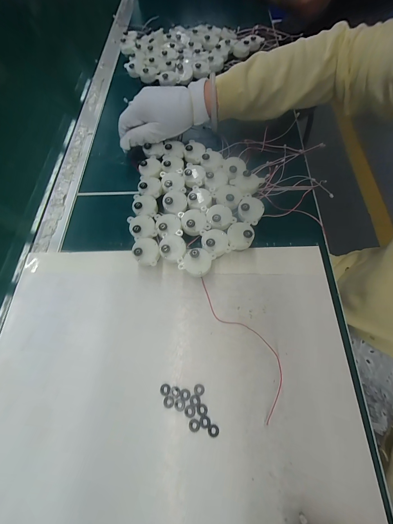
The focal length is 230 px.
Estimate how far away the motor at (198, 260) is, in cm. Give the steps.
Edges: (184, 255), (210, 269)
Physical size: about 3.5 cm
Size in pixels = sqrt((210 - 184)^2 + (269 - 255)^2) = 30 px
Depth = focal length * physical size / size in pixels = 230 * 3.5 / 30 = 26.8 cm
